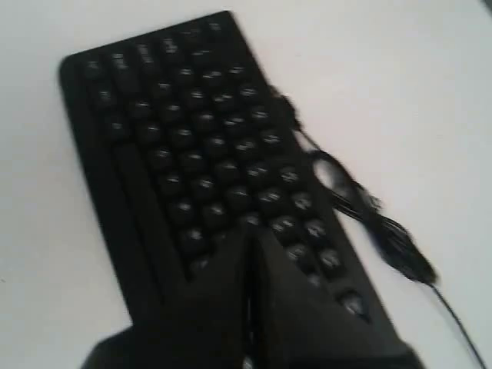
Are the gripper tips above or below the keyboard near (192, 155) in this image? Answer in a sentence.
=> The gripper tips appear below the keyboard near (192, 155) in the image.
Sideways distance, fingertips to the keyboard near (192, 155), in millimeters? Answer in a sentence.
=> Laterally, the keyboard near (192, 155) lies away from the gripper tips by 35 millimeters to the left.
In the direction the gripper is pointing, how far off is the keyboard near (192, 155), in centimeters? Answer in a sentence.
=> Looking down the gripper's axis, the fingertips are behind the keyboard near (192, 155) by 13.9 centimeters.
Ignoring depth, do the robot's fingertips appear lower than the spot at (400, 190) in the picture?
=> Yes.
